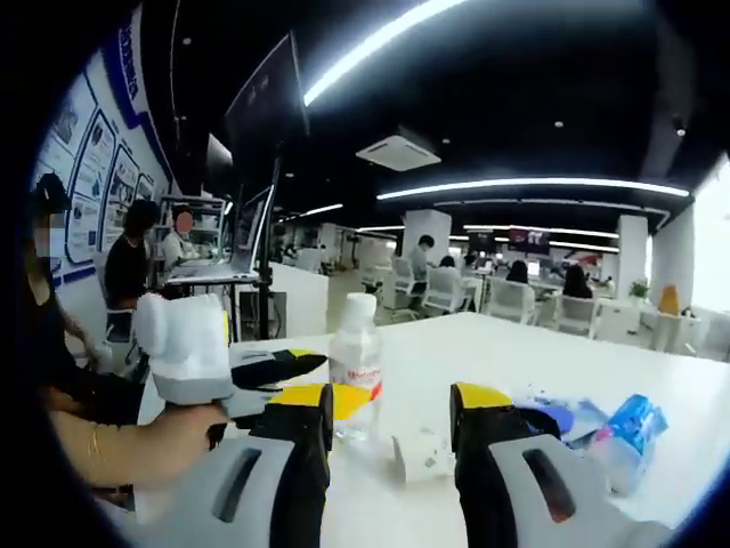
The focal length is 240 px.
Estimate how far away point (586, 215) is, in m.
3.835
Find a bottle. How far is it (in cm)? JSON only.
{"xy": [356, 345], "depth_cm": 22.4}
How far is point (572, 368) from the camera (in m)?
0.455
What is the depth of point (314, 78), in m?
1.630
